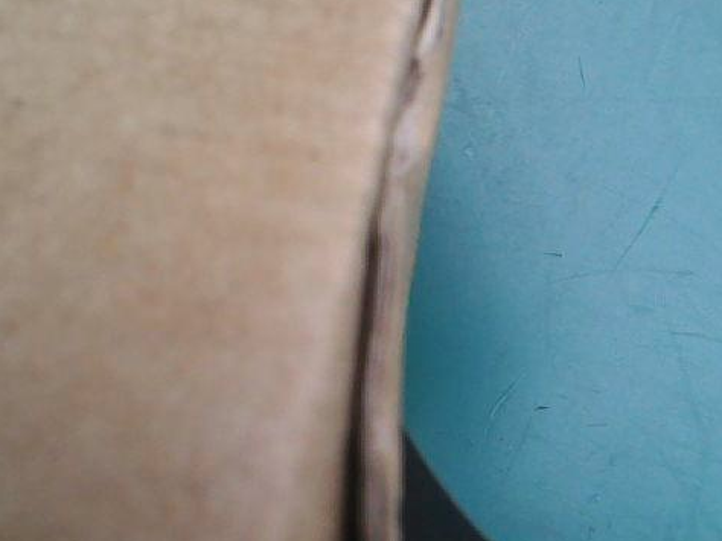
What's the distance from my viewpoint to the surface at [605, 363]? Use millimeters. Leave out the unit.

272

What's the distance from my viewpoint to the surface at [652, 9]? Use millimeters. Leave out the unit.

267

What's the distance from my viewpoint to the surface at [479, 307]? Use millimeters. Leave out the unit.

276

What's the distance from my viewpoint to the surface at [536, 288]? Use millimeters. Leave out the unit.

274

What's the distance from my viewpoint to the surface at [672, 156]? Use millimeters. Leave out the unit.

267

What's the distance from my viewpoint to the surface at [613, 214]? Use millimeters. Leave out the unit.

270

